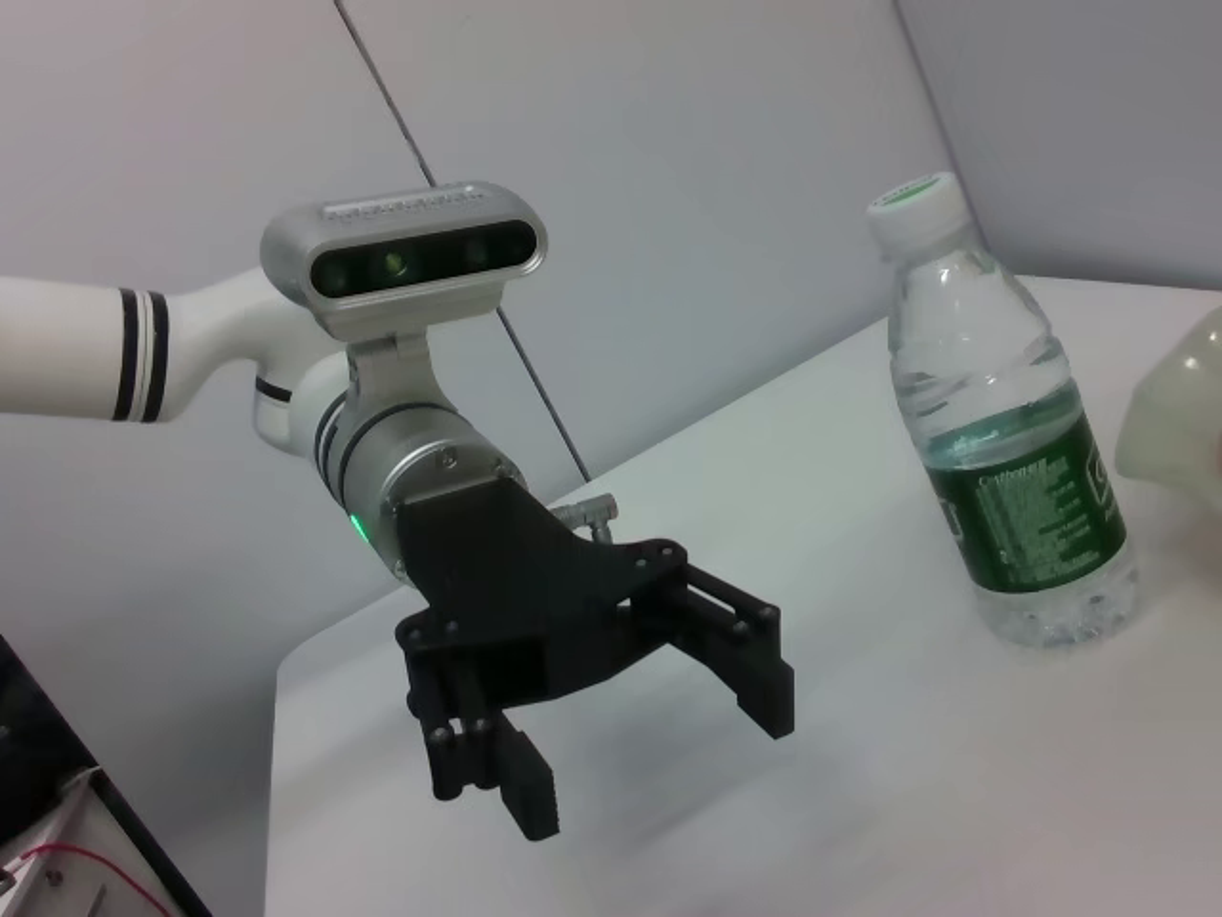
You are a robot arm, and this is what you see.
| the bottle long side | 17.8 cm |
